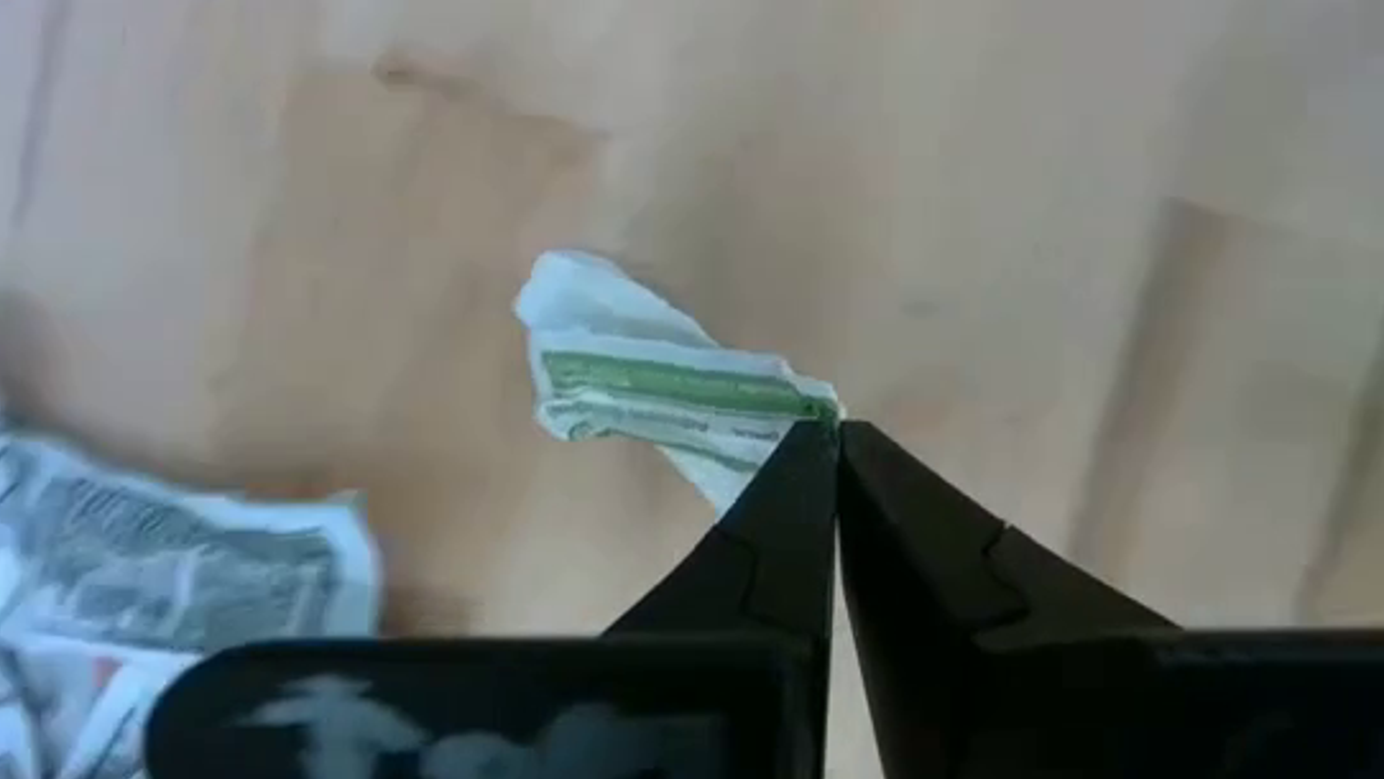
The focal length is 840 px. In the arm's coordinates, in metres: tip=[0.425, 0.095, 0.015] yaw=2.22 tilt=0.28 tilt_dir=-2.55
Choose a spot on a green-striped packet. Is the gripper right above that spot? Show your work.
Green-striped packet: pixel (652, 392)
Where the gripper would land: (836, 432)
Gap right in the image ≈ -0.028 m
Gap up in the image ≈ 0.008 m
Image right, in the arm's axes = (cos(yaw), sin(yaw)) = (cos(2.22), sin(2.22)) = (-0.605, 0.797)
Image up, in the arm's axes = (-sin(yaw), cos(yaw)) = (-0.797, -0.605)
Move = gap right × image right + gap up × image up = -0.028 × (-0.605, 0.797) + 0.008 × (-0.797, -0.605) = (0.011, -0.027) m
New position = tip + move = (0.425, 0.095) + (0.011, -0.027) = (0.436, 0.068) m
Distance to move = √(0.011² + (-0.027)²) = 0.029 m
Lined up (within 0.02 m)? 0.029 ≥ 0.02, so no
